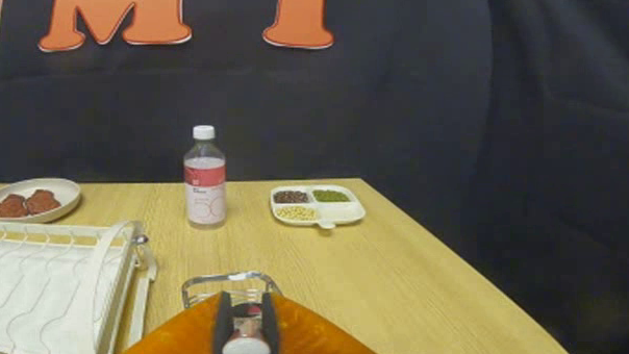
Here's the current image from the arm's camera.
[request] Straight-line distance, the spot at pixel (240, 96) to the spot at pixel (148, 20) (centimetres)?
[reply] 28.2 cm.
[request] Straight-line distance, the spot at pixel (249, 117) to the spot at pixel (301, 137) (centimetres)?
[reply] 13.0 cm.
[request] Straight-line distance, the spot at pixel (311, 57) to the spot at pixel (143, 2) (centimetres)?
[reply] 39.7 cm.
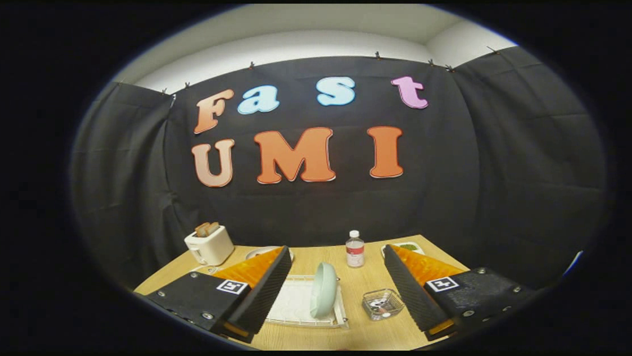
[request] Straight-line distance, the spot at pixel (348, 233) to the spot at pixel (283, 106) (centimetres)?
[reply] 75.7 cm.
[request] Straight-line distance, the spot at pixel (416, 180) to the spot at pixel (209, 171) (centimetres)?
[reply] 105.9 cm.
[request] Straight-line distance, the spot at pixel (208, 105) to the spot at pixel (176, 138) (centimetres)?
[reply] 29.8 cm.
